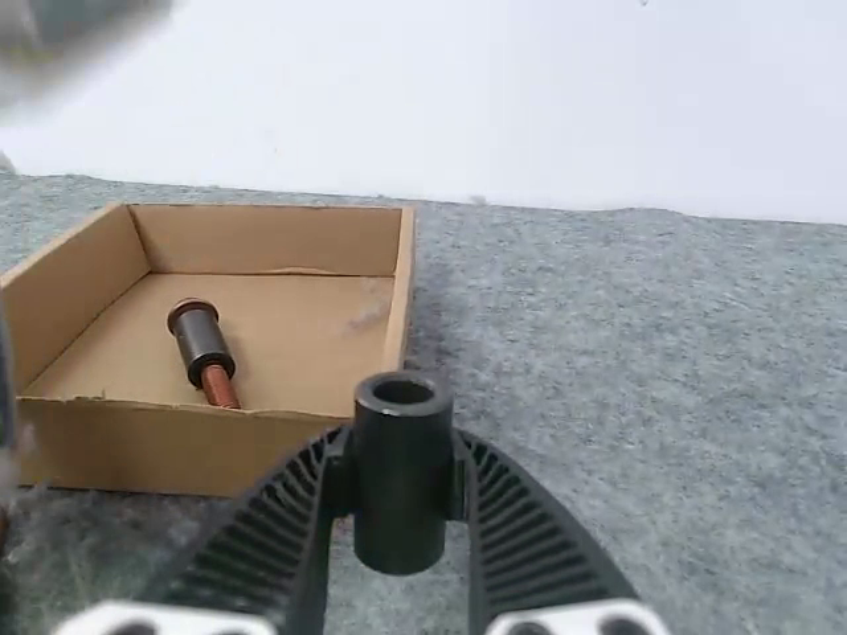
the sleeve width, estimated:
2 cm
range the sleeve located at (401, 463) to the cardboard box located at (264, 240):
22 cm
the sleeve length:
4 cm
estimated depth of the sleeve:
11 cm
